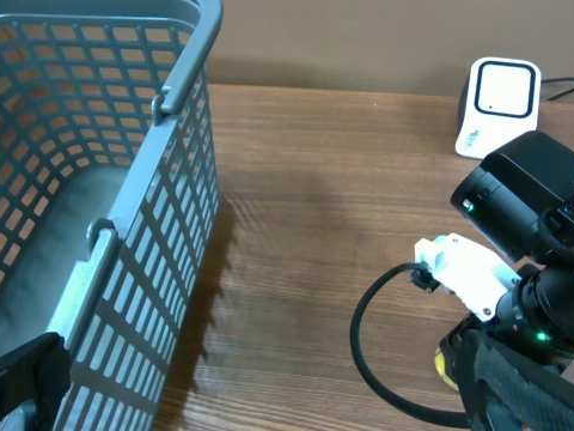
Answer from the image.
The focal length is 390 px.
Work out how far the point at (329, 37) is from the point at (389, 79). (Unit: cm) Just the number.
12.5
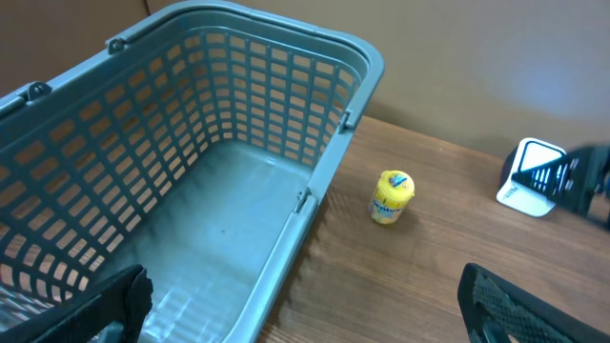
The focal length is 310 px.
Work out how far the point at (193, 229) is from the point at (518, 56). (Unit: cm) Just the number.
63.1
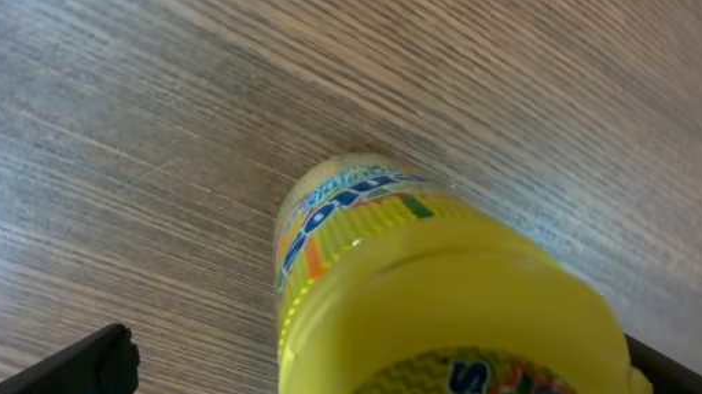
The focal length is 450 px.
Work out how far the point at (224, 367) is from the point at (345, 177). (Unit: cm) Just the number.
9.1
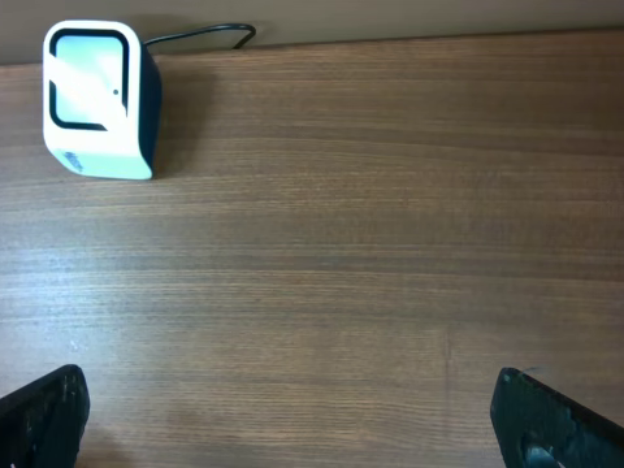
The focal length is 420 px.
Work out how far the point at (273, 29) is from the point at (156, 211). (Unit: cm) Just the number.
21.9
